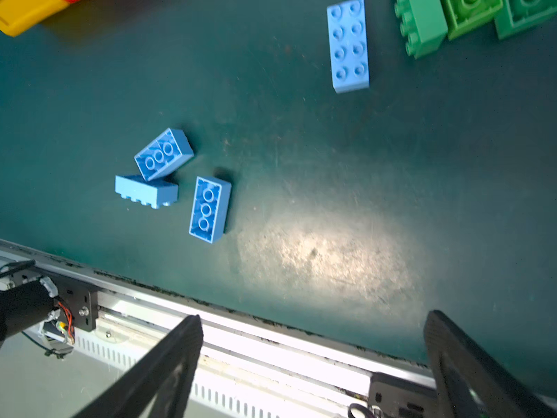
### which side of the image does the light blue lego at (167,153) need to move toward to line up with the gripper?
right

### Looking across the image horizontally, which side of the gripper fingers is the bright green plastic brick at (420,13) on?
right

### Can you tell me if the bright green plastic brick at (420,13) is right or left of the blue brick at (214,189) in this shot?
right

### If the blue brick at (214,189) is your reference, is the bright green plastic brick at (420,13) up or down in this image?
up

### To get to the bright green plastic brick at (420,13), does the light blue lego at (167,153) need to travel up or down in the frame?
up

